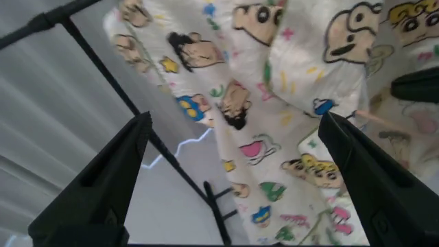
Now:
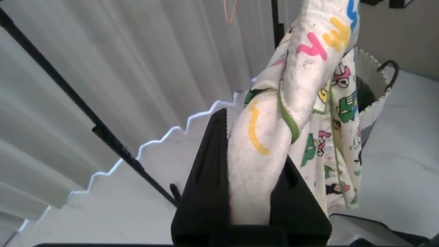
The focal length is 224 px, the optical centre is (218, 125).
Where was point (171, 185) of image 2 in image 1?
[205, 182]
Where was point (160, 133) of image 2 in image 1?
[197, 132]
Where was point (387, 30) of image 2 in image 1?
out of view
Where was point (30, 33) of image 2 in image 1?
[92, 40]
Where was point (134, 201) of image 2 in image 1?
[170, 194]
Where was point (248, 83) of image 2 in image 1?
hidden
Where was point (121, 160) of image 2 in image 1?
[161, 155]
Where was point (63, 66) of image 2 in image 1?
[116, 68]
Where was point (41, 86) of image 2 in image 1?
[98, 85]
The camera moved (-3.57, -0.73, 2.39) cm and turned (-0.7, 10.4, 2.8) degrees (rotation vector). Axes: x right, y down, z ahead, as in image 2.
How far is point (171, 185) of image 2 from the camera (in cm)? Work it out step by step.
In image 1: (205, 182)
Lens distortion: small
With the camera's turn undone = (205, 182) rotated by (0.7, -10.4, -2.8) degrees = (166, 182)
Disparity in x = 166 - 171 = -5 px, too small to triangulate
Depth ≈ 129.7 cm
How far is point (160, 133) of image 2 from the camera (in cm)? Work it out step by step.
In image 1: (197, 132)
Lens distortion: small
With the camera's turn undone = (197, 132) rotated by (0.7, -10.4, -2.8) degrees = (155, 132)
Disparity in x = 155 - 160 = -5 px, too small to triangulate
Depth ≈ 156.3 cm
